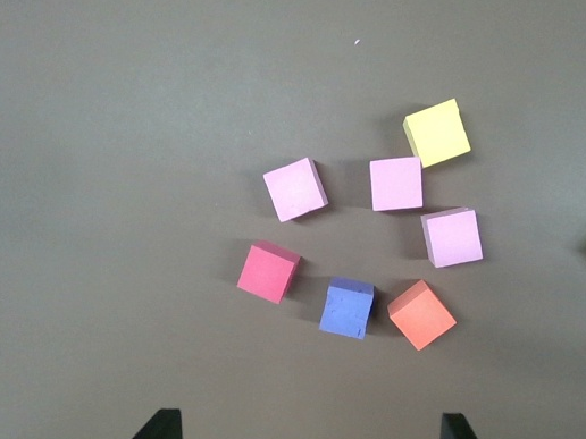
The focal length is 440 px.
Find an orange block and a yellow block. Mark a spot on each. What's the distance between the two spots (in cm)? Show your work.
Orange block: at (418, 313), depth ≈ 56.1 cm
Yellow block: at (435, 132), depth ≈ 51.9 cm
Difference in the image plane ≈ 21.9 cm
Depth difference = 56.1 - 51.9 = 4.2 cm
Total distance = √(difference in the image plane² + depth difference²) = √(21.9² + 4.2²) = 22.3 cm
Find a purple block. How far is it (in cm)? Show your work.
Pixel: (451, 230)
Edge pixels: (447, 211), (457, 263)
Size in the image = √((457 - 447)² + (263 - 211)²) = 53 px
True size ≈ 6.6 cm
Depth = focal length × true size / size in the image = 440 × 6.6 / 53 = 54.8 cm
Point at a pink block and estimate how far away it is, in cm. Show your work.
Pixel: (296, 192)
Edge pixels: (287, 166), (304, 214)
Size in the image = √((304 - 287)² + (214 - 166)²) = 51 px
True size ≈ 6.2 cm
Depth = focal length × true size / size in the image = 440 × 6.2 / 51 = 53.5 cm
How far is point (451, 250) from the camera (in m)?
0.54
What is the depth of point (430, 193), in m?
0.59
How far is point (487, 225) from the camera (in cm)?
59.5
